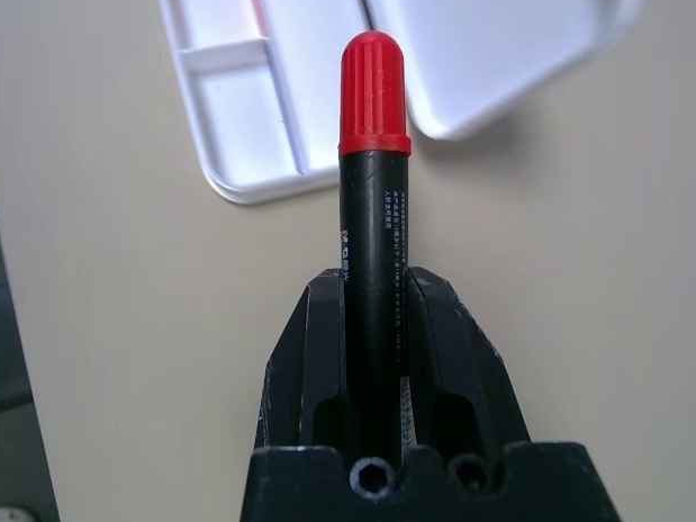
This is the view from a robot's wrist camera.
Tell me the distance between the camera and the marker at column 369, row 201. In meters, please. Answer: 0.113 metres
Identify whichever of the spot at column 518, row 185 and the spot at column 27, row 322 lies farther from the camera. Answer: The spot at column 518, row 185
Which is nearer in depth, the spot at column 622, row 374 or the spot at column 121, row 332? Answer: The spot at column 121, row 332
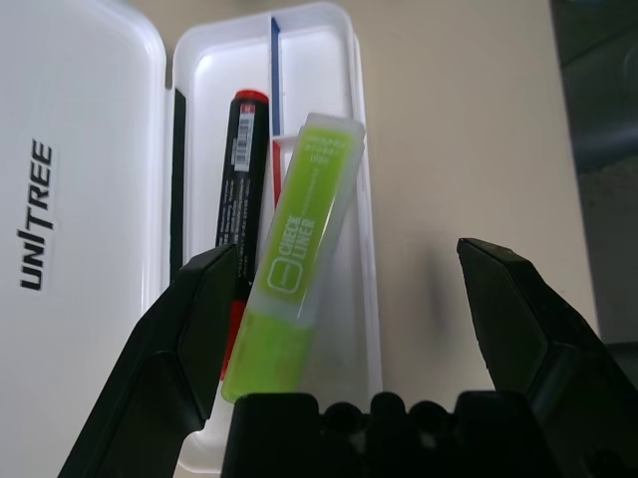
Tell me the distance between the camera and the spot at column 306, row 155. In meters, please. Answer: 0.149 metres
Identify whichever of the lime-green highlighter at column 304, row 259 and the spot at column 449, row 189 lies farther from the camera. Answer: The spot at column 449, row 189
